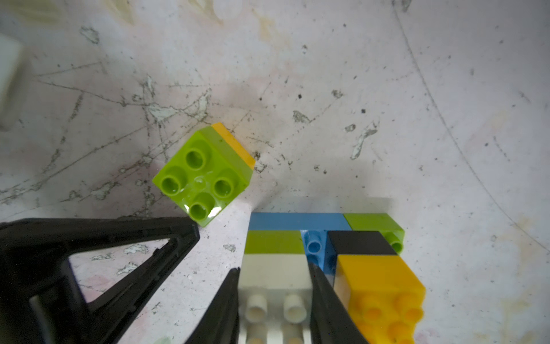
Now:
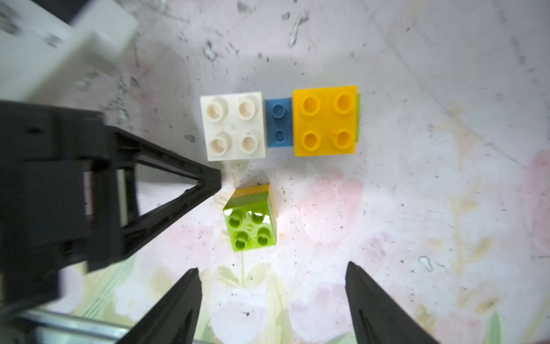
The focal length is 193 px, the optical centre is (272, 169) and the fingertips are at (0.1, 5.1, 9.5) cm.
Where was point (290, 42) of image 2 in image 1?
[353, 155]
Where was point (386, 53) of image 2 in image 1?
[459, 168]
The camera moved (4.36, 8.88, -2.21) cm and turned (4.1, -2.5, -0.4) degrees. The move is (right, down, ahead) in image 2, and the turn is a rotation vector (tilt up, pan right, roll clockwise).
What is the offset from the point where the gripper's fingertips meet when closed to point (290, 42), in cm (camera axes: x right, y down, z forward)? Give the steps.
In image 1: (353, 155)
Lens distortion: small
With the camera's turn undone = (353, 155) rotated by (-4.1, 2.5, 0.4) degrees = (363, 169)
Disparity in y = 169 - 42 = 127 px
Pixels from centre = 169 - 169 = 0 px
Depth = (focal length × move down - pixels from centre × move ahead) / disparity = (193 × 8.88 - 0 × (-2.21)) / 127 = (1713.84 - 0) / 127 = 1713.84 / 127 = 13.5 cm
Right of the camera ≈ 1.3 cm
Down from the camera ≈ -8.3 cm
From the fingertips = (right, down, depth) - fingertips = (1.3, -8.3, 13.5) - (0.1, 5.1, 9.5) = (1.2, -13.4, 4.0) cm
Between the fingers? no
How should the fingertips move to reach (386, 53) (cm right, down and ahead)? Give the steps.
In image 1: (459, 168)
Lens distortion: small
With the camera's turn undone = (459, 168) rotated by (-4.1, 2.5, 0.4) degrees = (477, 184)
Disparity in y = 184 - 53 = 131 px
Pixels from centre = 184 - 169 = 15 px
Depth = (focal length × move down - pixels from centre × move ahead) / disparity = (193 × 8.88 - 15 × (-2.21)) / 131 = (1713.84 - (-33.15)) / 131 = 1746.99 / 131 = 13.3 cm
Right of the camera ≈ 7.9 cm
Down from the camera ≈ -7.5 cm
From the fingertips = (right, down, depth) - fingertips = (7.9, -7.5, 13.3) - (0.1, 5.1, 9.5) = (7.8, -12.6, 3.8) cm
Between the fingers? no
